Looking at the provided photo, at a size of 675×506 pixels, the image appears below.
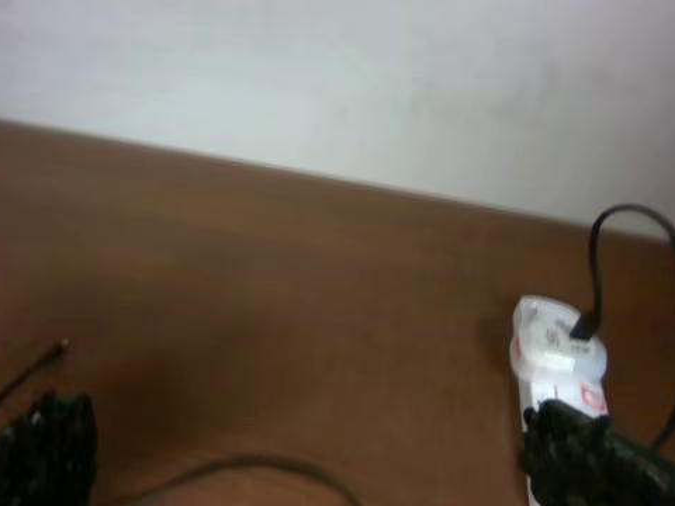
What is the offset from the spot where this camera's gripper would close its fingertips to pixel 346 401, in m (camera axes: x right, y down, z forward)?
(0.012, 0.092, 0.294)

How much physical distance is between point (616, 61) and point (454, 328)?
1.079 ft

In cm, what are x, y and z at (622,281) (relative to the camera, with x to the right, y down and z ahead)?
(33.1, 3.4, 54.2)

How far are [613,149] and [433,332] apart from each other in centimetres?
31.8

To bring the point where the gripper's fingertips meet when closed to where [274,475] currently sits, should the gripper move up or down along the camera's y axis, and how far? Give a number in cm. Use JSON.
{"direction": "down", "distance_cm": 13.1}

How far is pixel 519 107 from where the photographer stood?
0.535 metres

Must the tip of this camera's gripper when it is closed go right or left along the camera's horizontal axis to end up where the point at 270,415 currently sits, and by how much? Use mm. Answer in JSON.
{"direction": "left", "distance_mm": 51}

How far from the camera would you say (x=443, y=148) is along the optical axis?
58.5 cm

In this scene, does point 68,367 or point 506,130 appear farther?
point 506,130

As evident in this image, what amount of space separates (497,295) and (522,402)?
135mm

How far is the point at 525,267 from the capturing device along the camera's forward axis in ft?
1.779

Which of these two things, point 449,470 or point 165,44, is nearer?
point 449,470

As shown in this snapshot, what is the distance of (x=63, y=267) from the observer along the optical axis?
0.467 meters

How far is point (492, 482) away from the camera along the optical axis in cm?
35.1

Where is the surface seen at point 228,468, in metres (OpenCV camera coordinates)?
(-0.081, 0.161, 0.336)

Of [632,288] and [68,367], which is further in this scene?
[632,288]

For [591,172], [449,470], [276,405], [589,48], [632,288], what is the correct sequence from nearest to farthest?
[449,470] < [276,405] < [589,48] < [632,288] < [591,172]

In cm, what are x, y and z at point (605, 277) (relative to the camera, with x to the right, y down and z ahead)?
(31.3, 2.9, 54.4)

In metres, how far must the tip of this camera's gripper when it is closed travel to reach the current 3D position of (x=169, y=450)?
0.299

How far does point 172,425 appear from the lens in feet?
1.169

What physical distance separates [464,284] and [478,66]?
0.802 feet

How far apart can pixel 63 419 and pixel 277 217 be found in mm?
492

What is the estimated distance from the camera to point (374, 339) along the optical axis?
0.442 meters

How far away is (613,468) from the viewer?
0.071 meters

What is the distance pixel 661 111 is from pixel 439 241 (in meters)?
0.275

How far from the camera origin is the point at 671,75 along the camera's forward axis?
485 mm

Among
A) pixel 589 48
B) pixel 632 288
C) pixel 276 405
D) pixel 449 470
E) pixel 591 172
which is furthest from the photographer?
pixel 591 172
